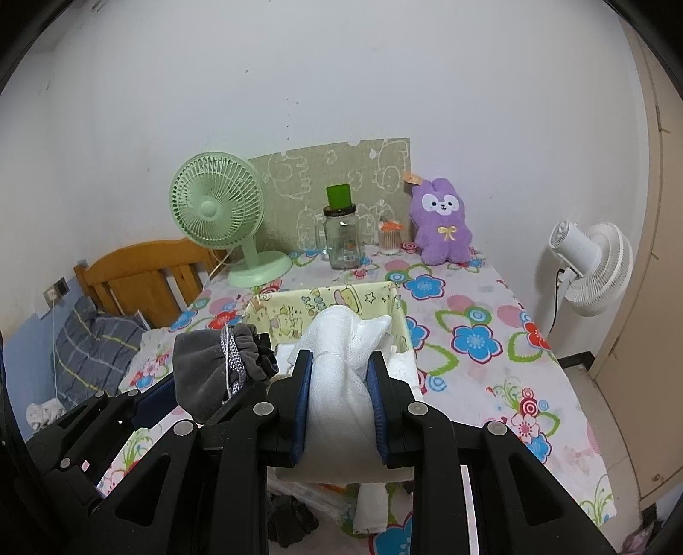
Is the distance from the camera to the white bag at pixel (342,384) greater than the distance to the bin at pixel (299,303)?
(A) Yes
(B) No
(B)

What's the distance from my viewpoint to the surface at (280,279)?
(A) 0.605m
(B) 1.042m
(A)

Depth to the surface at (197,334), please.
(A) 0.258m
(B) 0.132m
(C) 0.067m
(B)

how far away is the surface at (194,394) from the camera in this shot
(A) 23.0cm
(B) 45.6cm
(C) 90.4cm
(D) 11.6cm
(D)

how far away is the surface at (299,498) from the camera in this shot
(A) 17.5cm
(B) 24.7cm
(A)

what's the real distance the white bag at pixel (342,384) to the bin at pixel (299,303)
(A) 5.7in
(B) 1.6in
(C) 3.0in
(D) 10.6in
(D)

